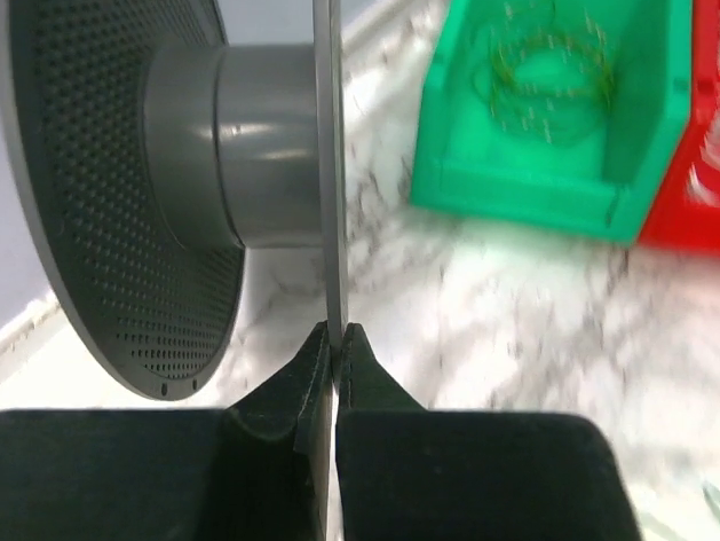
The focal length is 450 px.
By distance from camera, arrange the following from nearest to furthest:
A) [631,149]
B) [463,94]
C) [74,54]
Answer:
1. [74,54]
2. [631,149]
3. [463,94]

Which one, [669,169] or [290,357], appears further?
[290,357]

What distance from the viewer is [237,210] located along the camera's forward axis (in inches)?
6.14

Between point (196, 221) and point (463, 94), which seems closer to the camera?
point (196, 221)

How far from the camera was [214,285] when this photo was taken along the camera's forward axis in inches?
7.18

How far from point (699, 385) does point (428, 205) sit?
6.68 inches

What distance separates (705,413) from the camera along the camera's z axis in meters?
0.223

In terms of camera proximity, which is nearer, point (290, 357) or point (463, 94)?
point (290, 357)

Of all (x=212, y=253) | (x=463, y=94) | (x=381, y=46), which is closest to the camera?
(x=212, y=253)

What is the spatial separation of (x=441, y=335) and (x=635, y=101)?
6.55 inches

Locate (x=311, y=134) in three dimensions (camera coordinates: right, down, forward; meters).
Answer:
(-0.015, -0.043, 0.144)

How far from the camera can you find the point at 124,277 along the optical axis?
0.136 meters

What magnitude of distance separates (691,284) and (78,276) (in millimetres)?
292

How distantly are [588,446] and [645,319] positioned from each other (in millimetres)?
256

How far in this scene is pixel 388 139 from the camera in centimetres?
31.1

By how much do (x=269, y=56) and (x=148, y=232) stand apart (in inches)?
2.78

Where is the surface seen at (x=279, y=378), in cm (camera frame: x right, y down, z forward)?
(-1.7, 2.3, 9.6)

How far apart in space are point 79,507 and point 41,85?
115 millimetres

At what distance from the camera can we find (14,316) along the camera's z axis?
0.963ft

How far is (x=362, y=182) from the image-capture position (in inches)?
11.80

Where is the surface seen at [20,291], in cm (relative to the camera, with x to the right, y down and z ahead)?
(-22.2, 1.4, 29.0)

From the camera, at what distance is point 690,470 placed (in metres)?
0.214

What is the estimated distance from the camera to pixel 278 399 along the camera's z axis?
84 millimetres
